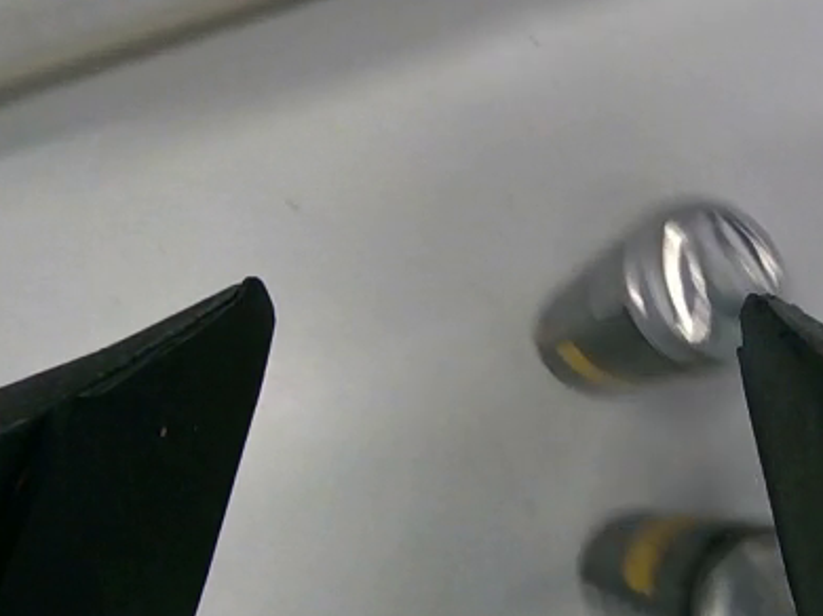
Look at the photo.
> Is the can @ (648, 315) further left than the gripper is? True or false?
false
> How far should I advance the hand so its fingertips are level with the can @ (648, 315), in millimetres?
59 millimetres ahead.
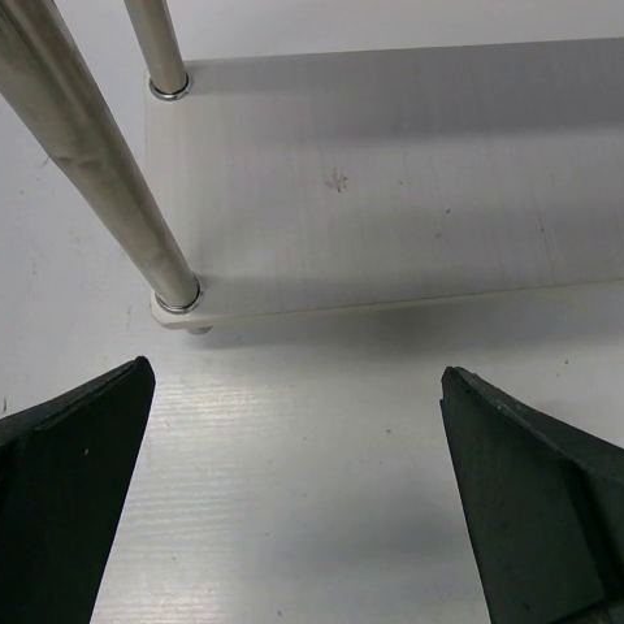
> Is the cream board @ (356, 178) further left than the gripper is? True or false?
false
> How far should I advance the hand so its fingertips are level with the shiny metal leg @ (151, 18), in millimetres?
243 millimetres ahead.
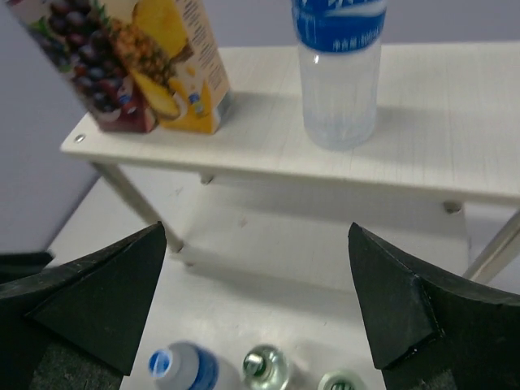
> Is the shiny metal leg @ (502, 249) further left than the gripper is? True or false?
false
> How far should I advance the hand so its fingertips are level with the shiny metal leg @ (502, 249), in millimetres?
77 millimetres ahead.
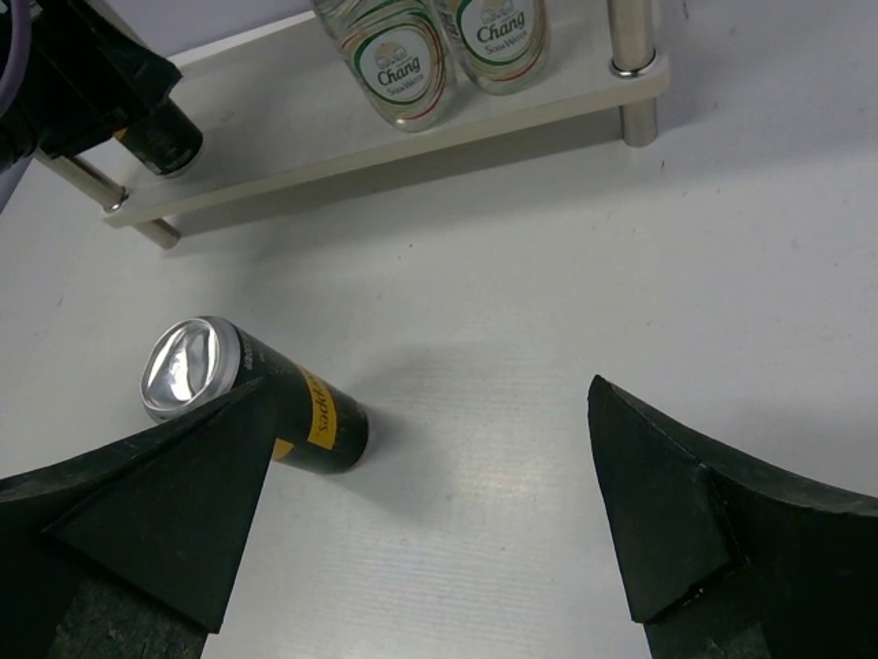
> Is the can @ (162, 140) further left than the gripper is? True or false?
true
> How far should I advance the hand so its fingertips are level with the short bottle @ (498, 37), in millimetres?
263 millimetres ahead.
